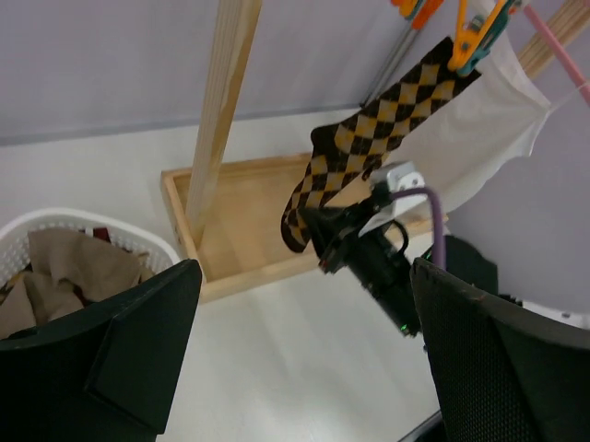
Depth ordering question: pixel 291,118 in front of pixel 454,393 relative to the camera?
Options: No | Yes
No
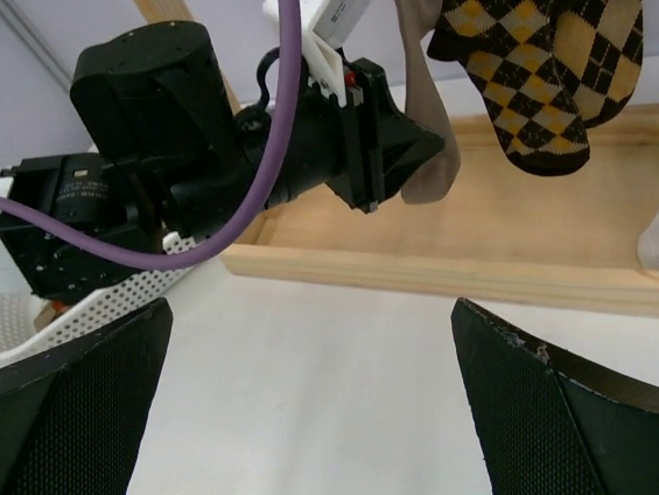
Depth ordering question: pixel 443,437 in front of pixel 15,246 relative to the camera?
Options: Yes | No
No
